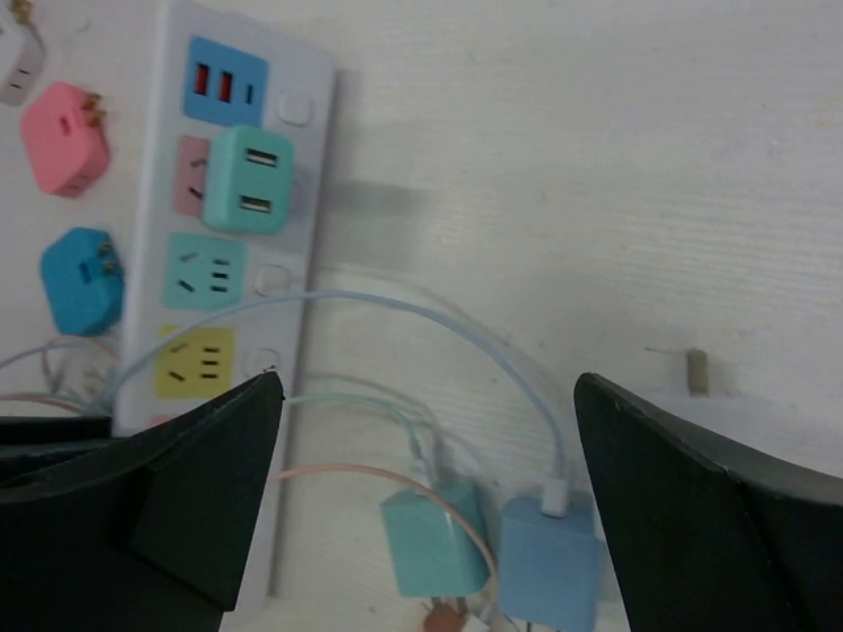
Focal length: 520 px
<question>Which of the blue plug at (81, 266) or the teal plug at (250, 158) could a straight wire from the camera reach only using the longer length?
a) the blue plug b) the teal plug</question>
<answer>a</answer>
<question>If a scanner read the photo column by column starting from the left, which would it reach first: the blue plug at (81, 266) or the teal plug at (250, 158)?
a) the teal plug b) the blue plug</question>
<answer>b</answer>
<question>In this frame rotated by 180 degrees, is the teal plug at (250, 158) to the left or right of the blue plug at (81, 266)?
a) left b) right</question>
<answer>a</answer>
<question>Judging sizes from this photo as if everything were the same distance away, would you overestimate or underestimate the size of the blue plug at (81, 266) relative to the teal plug at (250, 158)?
a) overestimate b) underestimate</question>
<answer>b</answer>
